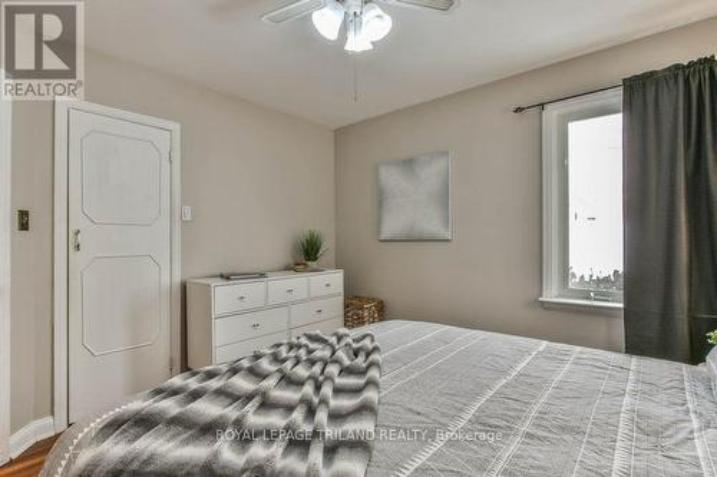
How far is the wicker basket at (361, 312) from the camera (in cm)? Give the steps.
Edges: (344, 312), (384, 312)
Real span ≈ 37.7 cm
Span in pixels = 384 − 344 = 40 px
Focal length ≈ 350 px
Distance from the camera = focal length × real span ÷ span in pixels = 350 × 37.7 ÷ 40 = 329.9 cm
